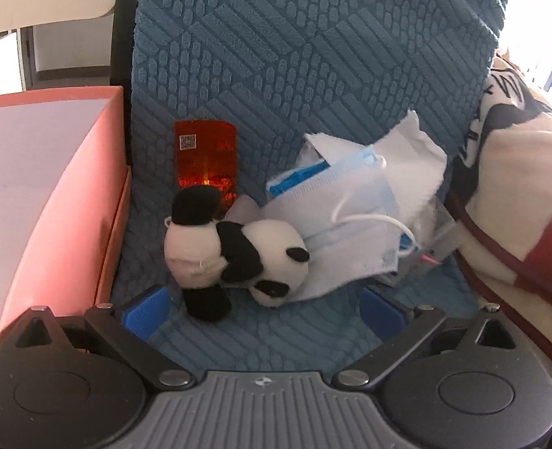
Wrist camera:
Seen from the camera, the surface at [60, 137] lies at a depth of 0.19 meters.
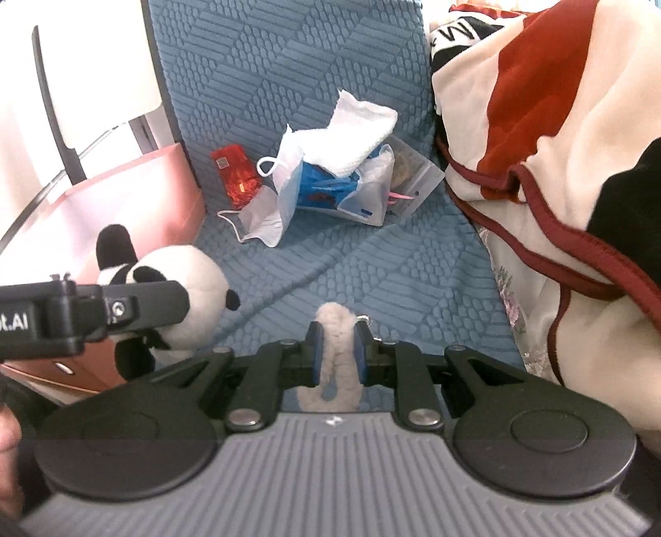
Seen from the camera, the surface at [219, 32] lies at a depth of 0.29 meters.
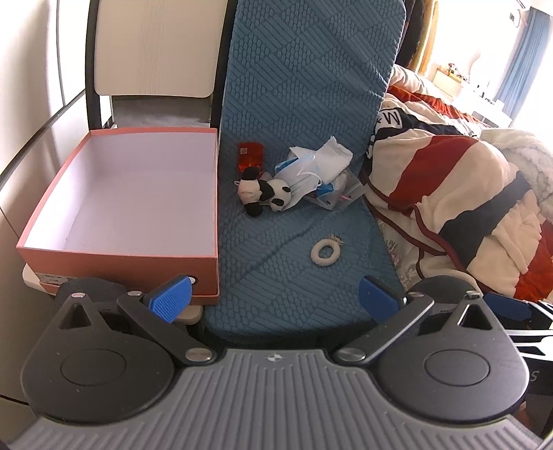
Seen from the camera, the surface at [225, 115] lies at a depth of 0.50 meters.
